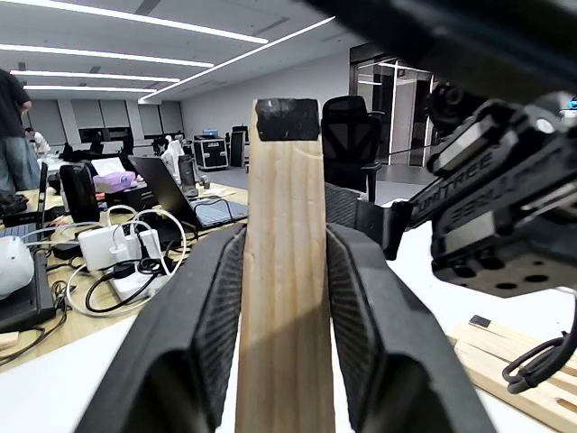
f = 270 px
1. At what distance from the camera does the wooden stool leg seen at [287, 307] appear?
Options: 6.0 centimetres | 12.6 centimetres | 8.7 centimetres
8.7 centimetres
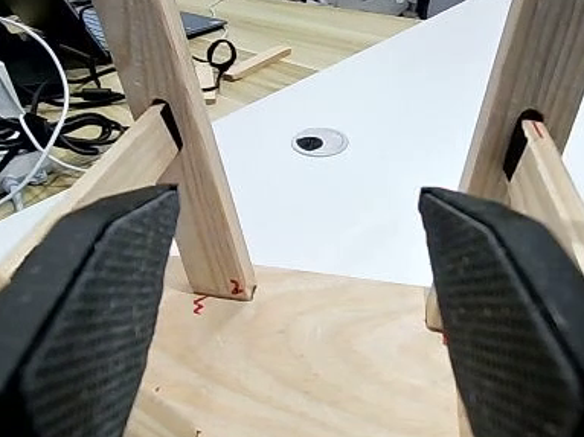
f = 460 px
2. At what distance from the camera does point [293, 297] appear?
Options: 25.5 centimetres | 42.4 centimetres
25.5 centimetres
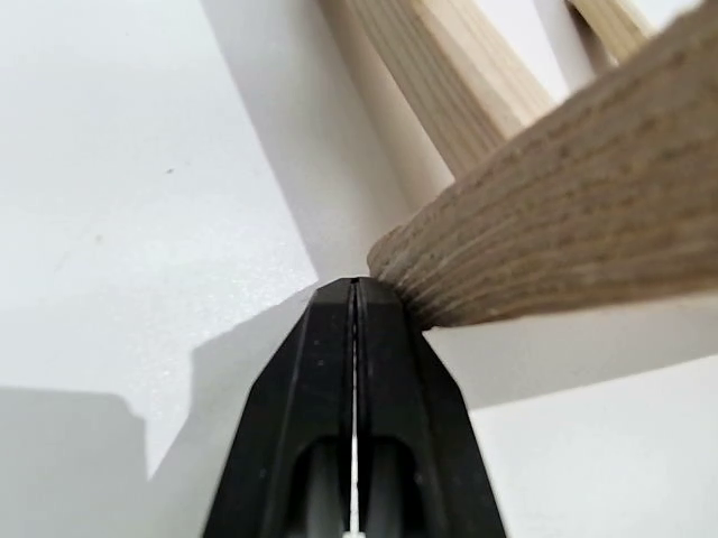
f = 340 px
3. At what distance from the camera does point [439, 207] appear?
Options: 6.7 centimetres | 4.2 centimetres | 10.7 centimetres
6.7 centimetres
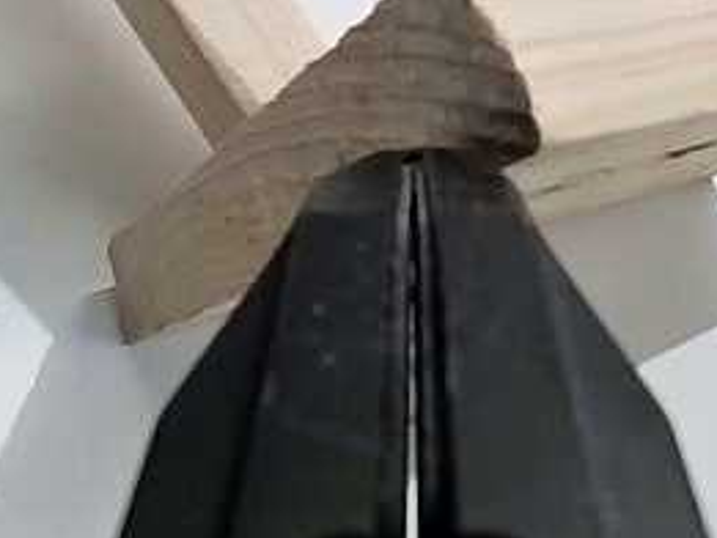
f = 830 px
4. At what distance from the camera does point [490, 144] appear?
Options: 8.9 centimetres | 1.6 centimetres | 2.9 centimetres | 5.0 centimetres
8.9 centimetres
